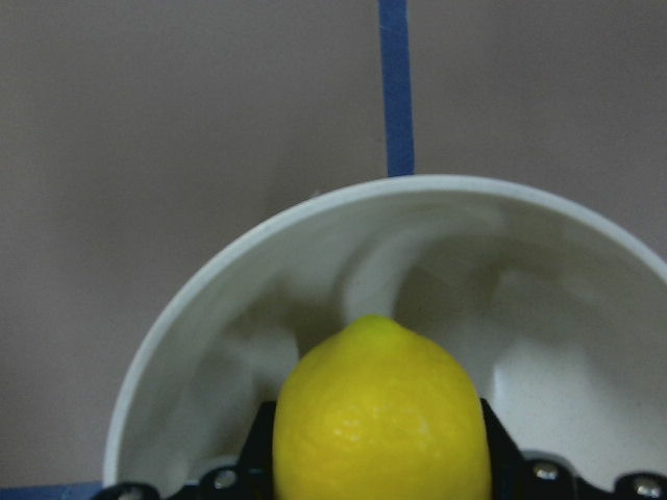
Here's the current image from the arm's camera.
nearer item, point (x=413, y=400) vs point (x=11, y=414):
point (x=413, y=400)
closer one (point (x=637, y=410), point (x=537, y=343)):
point (x=637, y=410)
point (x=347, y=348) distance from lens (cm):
12.2
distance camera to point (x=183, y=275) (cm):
17.6
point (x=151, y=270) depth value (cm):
17.6
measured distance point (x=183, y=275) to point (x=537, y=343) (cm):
12.7
